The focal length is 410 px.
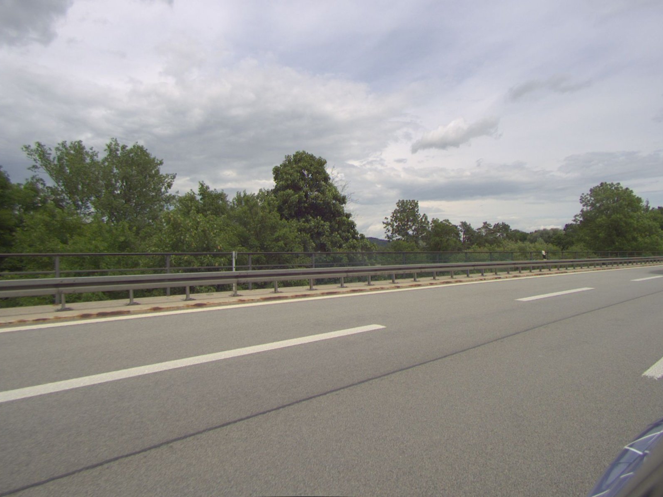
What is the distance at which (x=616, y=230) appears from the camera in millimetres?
82197

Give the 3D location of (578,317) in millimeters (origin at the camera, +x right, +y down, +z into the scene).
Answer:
(5078, 1359, 8816)

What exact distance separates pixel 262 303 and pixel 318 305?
4.45ft

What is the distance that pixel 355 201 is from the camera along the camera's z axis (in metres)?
40.1

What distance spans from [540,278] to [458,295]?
27.9ft

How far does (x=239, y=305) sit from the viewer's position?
9.35m

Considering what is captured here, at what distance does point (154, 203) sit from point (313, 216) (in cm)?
2940

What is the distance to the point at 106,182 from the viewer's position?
44.9 metres

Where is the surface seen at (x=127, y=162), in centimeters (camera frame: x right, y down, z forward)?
(-2325, -947, 4538)

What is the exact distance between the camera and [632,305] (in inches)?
416

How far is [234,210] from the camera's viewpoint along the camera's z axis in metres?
24.5

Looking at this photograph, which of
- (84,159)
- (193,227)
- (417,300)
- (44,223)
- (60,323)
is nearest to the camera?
(60,323)

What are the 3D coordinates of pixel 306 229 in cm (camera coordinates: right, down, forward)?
(-189, -138, 3086)

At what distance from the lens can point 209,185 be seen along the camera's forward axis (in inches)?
1104

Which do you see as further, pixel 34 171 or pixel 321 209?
pixel 34 171

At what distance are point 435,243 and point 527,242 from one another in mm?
15675

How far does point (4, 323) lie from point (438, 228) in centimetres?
6996

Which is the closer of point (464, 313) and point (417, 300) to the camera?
point (464, 313)

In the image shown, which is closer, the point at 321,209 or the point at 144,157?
the point at 321,209

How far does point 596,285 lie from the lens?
620 inches

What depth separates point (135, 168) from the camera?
48.6 metres

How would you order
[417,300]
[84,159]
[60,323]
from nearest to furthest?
[60,323] → [417,300] → [84,159]

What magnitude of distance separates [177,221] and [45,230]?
866 centimetres
